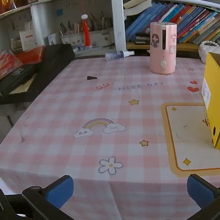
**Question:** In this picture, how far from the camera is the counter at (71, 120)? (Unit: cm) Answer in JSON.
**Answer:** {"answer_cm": 41.1}

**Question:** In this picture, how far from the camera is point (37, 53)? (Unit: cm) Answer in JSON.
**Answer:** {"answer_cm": 75.1}

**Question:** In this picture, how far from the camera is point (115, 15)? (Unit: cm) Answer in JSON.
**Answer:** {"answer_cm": 66.1}

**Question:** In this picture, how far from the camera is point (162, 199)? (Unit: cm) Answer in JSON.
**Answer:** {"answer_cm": 26.6}

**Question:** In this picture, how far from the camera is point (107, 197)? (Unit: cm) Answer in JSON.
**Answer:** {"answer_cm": 28.5}

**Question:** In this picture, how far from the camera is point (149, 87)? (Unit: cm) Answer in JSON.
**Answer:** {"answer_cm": 49.7}

